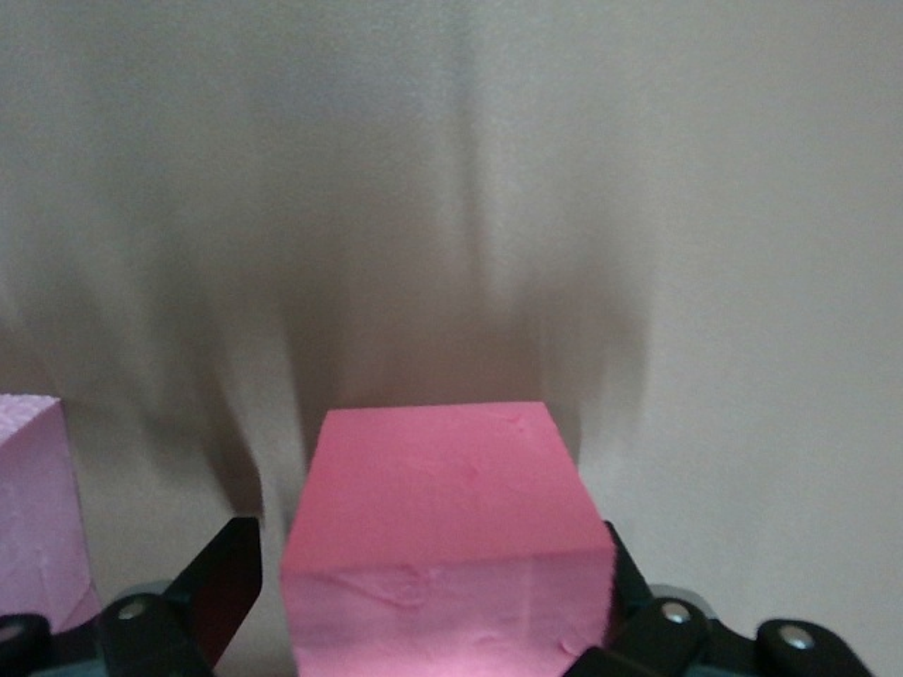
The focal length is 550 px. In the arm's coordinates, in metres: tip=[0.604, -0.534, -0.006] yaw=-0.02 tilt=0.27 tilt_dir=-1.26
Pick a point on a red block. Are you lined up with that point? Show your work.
Red block: pixel (438, 515)
Where the gripper would land: (421, 550)
Error right in the image ~ 0.003 m
Error up in the image ~ 0.047 m
Image right, in the arm's axes = (cos(yaw), sin(yaw)) = (cos(-0.02), sin(-0.02)) = (1.000, -0.020)
Image up, in the arm's axes = (-sin(yaw), cos(yaw)) = (0.020, 1.000)
Move = error right * image right + error up * image up = 0.003 * (1.000, -0.020) + 0.047 * (0.020, 1.000) = (0.004, 0.047) m
New position = tip + move = (0.604, -0.534) + (0.004, 0.047) = (0.608, -0.487) m
Length of the move = sqrt(0.004**2 + 0.047**2) = 0.047 m
Lined up (within 0.02 m)? 0.047 >= 0.02, so no
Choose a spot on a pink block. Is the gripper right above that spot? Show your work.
Pink block: pixel (37, 494)
Where the gripper would land: (421, 550)
Error right in the image ~ -0.093 m
Error up in the image ~ 0.037 m
Image right, in the arm's axes = (cos(yaw), sin(yaw)) = (cos(-0.02), sin(-0.02)) = (1.000, -0.020)
Image up, in the arm's axes = (-sin(yaw), cos(yaw)) = (0.020, 1.000)
Move = error right * image right + error up * image up = -0.093 * (1.000, -0.020) + 0.037 * (0.020, 1.000) = (-0.092, 0.039) m
New position = tip + move = (0.604, -0.534) + (-0.092, 0.039) = (0.512, -0.495) m
Length of the move = sqrt((-0.092)**2 + 0.039**2) = 0.100 m
Lined up (within 0.02 m)? 0.100 >= 0.02, so no
